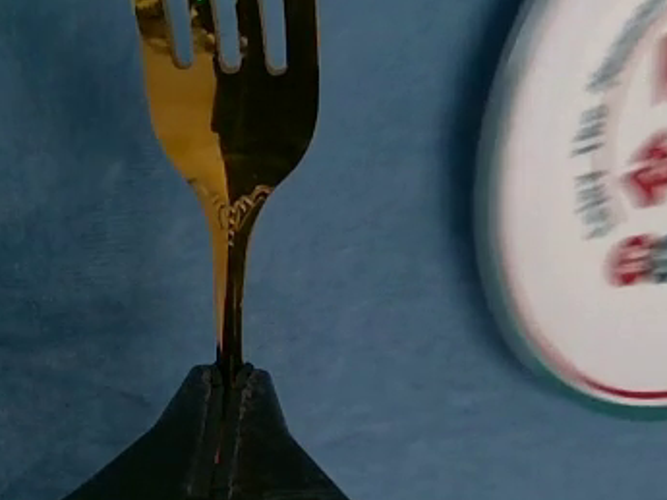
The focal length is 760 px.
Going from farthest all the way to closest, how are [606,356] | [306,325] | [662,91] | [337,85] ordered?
[606,356] → [662,91] → [306,325] → [337,85]

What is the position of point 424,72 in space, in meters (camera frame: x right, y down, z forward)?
(0.024, -0.048, 0.211)

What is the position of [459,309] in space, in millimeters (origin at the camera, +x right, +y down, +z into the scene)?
(40, 19, 246)

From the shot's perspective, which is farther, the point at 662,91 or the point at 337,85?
the point at 662,91

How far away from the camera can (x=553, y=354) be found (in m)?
0.256

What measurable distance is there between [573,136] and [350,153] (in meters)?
0.073

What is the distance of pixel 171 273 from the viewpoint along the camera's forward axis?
201 millimetres

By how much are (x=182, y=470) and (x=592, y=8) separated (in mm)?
189

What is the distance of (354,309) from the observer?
230 millimetres

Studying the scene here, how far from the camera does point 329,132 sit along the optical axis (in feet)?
0.676

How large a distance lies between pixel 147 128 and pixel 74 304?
50mm

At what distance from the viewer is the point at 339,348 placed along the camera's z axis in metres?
0.232

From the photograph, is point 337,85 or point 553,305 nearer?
point 337,85

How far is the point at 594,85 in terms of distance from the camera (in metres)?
0.236

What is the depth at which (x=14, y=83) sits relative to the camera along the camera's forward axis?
0.169 metres

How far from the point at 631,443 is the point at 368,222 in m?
0.162

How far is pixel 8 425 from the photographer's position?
197mm

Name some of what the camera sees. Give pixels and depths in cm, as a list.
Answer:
- cloth (4, 215): 17.8 cm
- fork (236, 120): 12.1 cm
